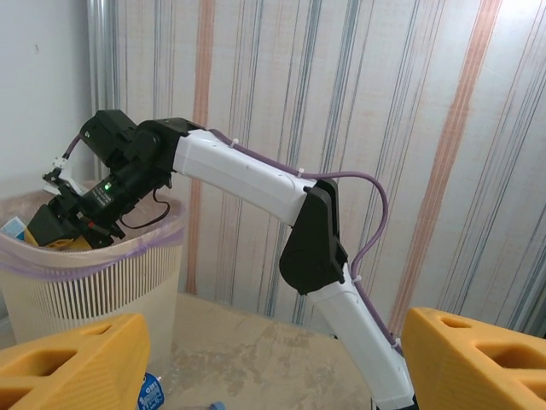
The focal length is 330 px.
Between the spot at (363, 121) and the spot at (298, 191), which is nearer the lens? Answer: the spot at (298, 191)
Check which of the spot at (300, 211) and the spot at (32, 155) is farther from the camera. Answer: the spot at (32, 155)
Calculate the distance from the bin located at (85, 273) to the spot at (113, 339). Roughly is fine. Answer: about 394 mm
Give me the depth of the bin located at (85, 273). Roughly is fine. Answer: about 414 mm
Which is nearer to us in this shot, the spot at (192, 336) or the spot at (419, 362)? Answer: the spot at (419, 362)
